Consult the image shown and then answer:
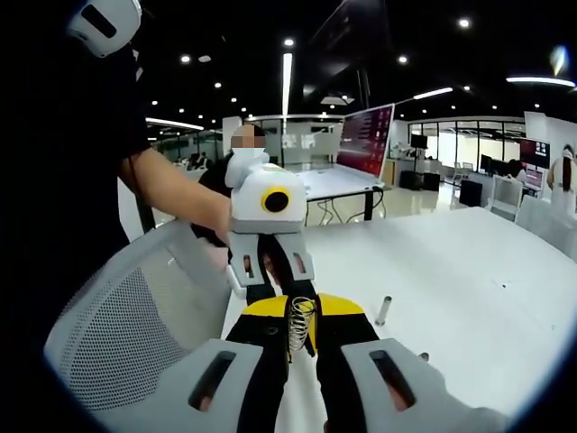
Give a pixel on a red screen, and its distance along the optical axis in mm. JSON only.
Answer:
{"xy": [365, 137], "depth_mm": 581}

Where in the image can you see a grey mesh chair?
(135, 325)

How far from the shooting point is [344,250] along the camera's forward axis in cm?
48.1

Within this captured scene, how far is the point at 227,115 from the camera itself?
5020 mm

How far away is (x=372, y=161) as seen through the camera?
0.533 meters

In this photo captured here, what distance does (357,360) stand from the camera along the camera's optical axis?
0.158ft

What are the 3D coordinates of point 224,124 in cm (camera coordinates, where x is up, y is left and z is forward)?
(262.4, 214.8, 501.0)

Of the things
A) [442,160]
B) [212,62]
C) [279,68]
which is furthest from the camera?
[442,160]

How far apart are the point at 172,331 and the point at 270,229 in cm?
20.0

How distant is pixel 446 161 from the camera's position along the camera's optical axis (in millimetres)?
4257

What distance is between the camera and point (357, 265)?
0.409 meters

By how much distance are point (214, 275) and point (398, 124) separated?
6.465 m

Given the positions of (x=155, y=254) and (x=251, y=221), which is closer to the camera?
(x=251, y=221)

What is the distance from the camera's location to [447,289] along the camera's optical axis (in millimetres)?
278

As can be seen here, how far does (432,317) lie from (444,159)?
20.201 ft

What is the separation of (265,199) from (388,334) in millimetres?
262

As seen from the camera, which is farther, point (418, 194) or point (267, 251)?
point (418, 194)

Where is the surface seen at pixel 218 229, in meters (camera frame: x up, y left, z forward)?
(-0.023, 0.108, 0.252)

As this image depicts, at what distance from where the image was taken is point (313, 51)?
2392 millimetres
